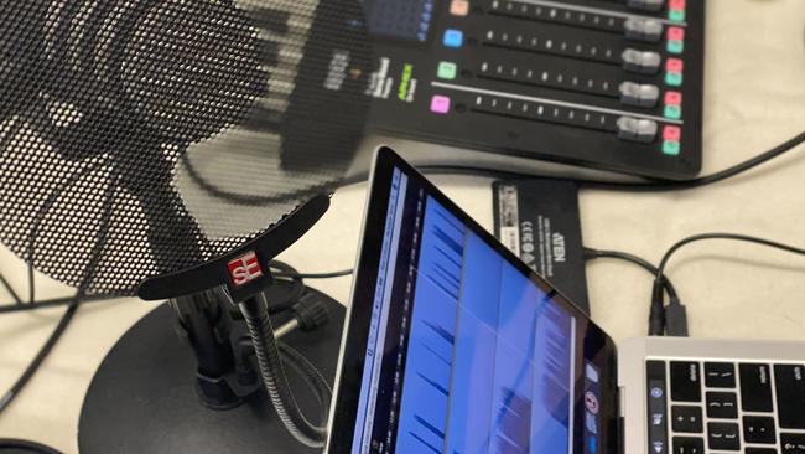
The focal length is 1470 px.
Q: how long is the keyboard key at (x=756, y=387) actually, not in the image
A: 0.031 m
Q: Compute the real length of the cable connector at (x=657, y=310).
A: 0.038 m
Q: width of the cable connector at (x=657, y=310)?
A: 0.010 m
